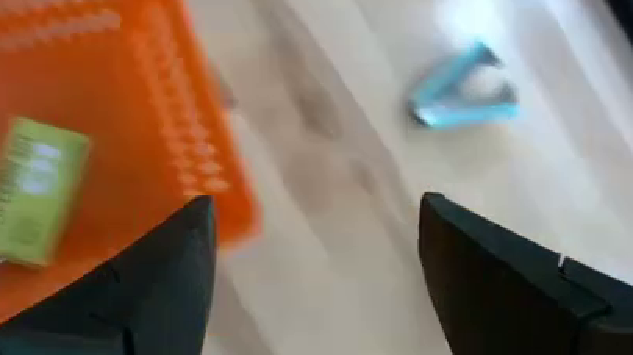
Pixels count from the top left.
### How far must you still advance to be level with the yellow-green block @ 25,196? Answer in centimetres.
To be level with the yellow-green block @ 25,196, the gripper must still advance 7.2 cm.

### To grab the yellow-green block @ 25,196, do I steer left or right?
With respect to the fingers, the yellow-green block @ 25,196 is located on the left.

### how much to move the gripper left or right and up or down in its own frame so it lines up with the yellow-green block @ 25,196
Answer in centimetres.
The alignment correction needed for the yellow-green block @ 25,196 in the gripper's own frame is 10.5 cm to the left and 3.0 cm down.

